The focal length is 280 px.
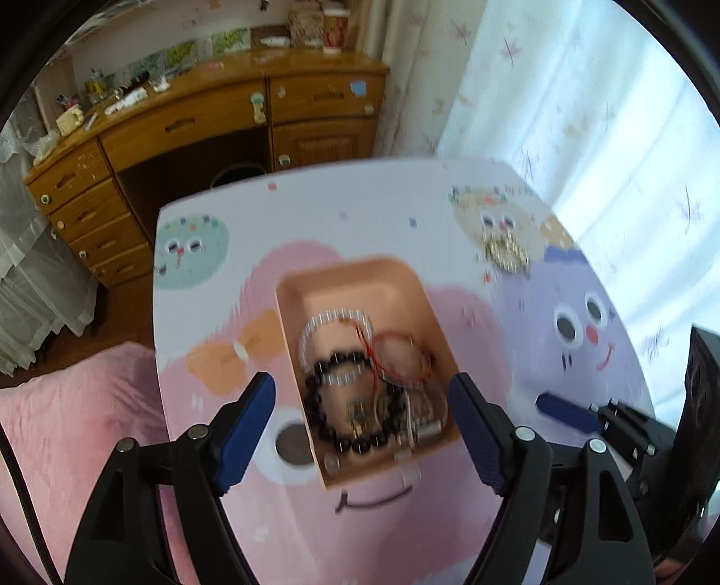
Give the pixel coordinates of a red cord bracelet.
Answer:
[396, 355]

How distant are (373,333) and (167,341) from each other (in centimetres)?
21.3

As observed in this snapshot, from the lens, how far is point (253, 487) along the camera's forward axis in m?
0.188

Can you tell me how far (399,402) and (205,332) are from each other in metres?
0.195

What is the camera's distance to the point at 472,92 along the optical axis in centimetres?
40.0

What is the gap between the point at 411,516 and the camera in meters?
0.190

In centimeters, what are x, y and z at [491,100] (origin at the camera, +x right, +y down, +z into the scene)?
(27.2, -42.1, 40.4)

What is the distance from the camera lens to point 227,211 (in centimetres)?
32.0

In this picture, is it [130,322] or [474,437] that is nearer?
[474,437]

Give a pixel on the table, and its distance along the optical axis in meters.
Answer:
(405, 517), 0.189 meters

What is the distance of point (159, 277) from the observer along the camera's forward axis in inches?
10.37

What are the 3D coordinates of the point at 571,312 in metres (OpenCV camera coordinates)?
(0.311, 0.010, 0.319)

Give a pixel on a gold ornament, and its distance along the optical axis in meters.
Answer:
(506, 252), 0.347 meters

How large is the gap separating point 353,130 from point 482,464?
89.9 centimetres

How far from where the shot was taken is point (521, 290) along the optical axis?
321 mm

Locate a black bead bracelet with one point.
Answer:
(324,418)

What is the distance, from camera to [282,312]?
223mm

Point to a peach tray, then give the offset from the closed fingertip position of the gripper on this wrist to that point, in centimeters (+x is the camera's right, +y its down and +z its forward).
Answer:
(391, 276), offset (3.3, -6.3, 14.5)

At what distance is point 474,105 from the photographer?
1.383 ft

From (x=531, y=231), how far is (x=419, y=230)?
215 mm

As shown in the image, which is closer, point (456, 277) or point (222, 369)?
point (222, 369)

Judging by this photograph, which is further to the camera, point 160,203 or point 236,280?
point 160,203

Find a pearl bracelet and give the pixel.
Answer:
(333, 315)
